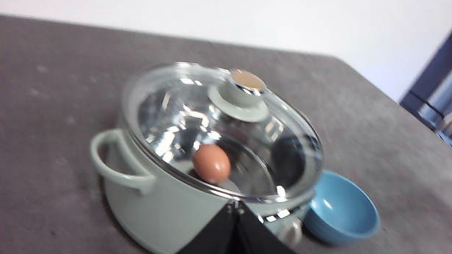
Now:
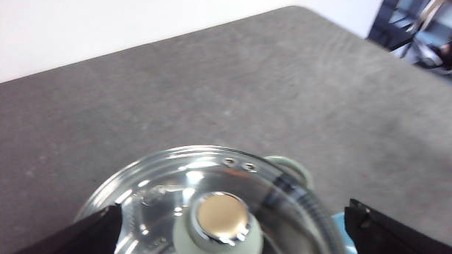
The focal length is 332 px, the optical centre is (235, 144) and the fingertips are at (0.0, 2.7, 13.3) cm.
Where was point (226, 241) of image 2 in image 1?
[245, 90]
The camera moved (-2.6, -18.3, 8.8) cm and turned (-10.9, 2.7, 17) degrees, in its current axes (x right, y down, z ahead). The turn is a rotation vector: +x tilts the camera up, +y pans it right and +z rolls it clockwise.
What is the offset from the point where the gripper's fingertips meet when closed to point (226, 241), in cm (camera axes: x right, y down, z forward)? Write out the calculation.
Match in image 1: (245, 90)
Lens distortion: small
With the camera's turn undone = (245, 90) rotated by (10.9, -2.7, -17) degrees = (203, 25)
Parallax in y = 25 - 241 = -216 px
Pixels from centre = 25 - 144 = -119 px
Depth = (focal length * move down - pixels from centre * move ahead) / parallax = (332 * (-18.3) - (-119) * 8.8) / (-216) = (-6075.6 - (-1047.2)) / (-216) = -5028.4 / (-216) = 23.3 cm
Right of the camera = (x - centre x) * depth / focal length = (226 - 235) * 23.3 / 332 = -0.6 cm
Down from the camera = (y - centre y) * depth / focal length = (241 - 144) * 23.3 / 332 = 6.8 cm
From the fingertips = (right, down, depth) - fingertips = (-0.6, 6.8, 23.3) - (0.0, 2.7, 13.3) = (-0.6, 4.1, 10.0) cm
Would the fingertips close on that exact spot? no
